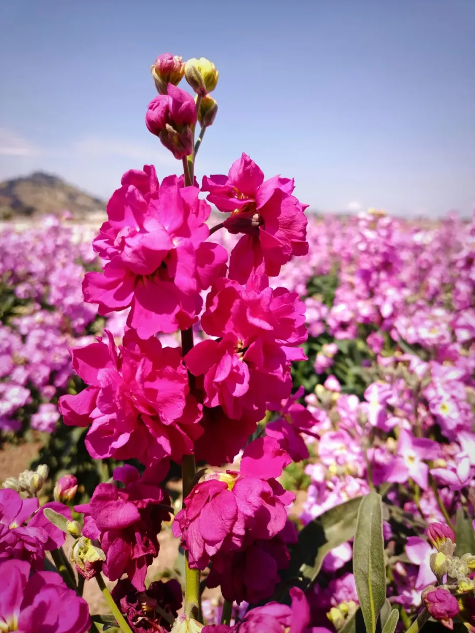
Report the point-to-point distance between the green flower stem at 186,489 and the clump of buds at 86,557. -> 3 centimeters
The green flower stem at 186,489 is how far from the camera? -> 14 centimeters
